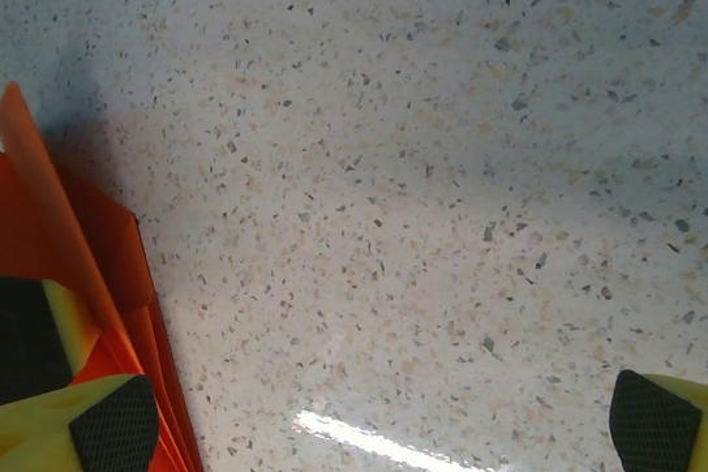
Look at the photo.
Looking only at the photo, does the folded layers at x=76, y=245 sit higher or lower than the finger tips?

Higher

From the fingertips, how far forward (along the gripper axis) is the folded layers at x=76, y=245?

10.5 centimetres

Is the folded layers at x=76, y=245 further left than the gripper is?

Yes

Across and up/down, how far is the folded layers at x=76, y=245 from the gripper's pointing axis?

12.1 centimetres left, 2.9 centimetres down

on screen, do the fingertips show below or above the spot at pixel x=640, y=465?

Above

